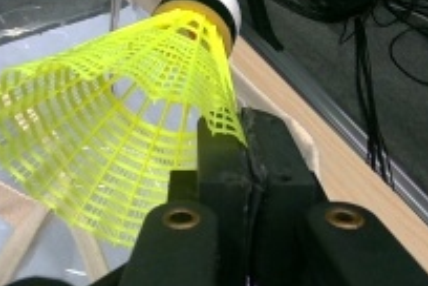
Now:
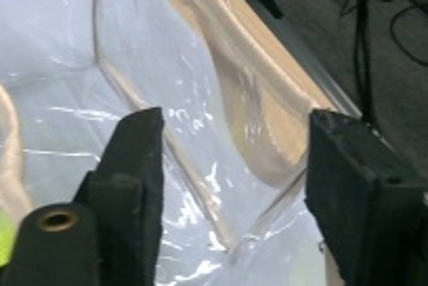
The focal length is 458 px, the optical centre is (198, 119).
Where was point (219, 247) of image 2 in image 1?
hidden
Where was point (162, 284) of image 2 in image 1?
out of view
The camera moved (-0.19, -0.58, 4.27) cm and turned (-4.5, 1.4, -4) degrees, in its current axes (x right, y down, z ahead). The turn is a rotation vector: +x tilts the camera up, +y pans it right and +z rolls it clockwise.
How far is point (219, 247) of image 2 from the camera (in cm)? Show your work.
Same point in image 1: hidden, so can't triangulate
Depth ≈ 32.8 cm
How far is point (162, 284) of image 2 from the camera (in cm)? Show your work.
Same point in image 1: out of view, so can't triangulate
Depth ≈ 30.5 cm
